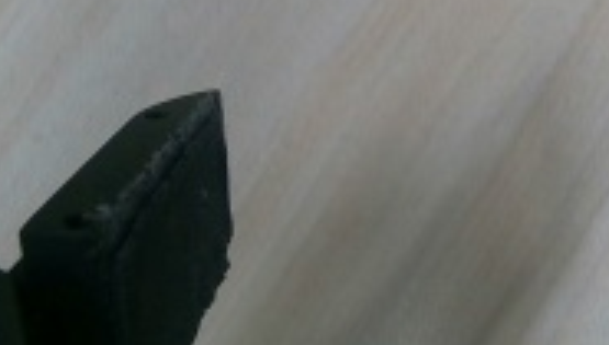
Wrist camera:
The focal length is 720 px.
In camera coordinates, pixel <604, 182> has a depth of 14 centimeters.
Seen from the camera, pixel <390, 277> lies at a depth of 14 centimeters.
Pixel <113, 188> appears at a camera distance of 8 centimeters.
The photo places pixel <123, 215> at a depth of 7 centimeters.
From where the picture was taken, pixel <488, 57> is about 14 centimeters away.
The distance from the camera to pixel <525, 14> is 14 centimeters.
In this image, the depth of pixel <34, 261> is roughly 7 centimeters.
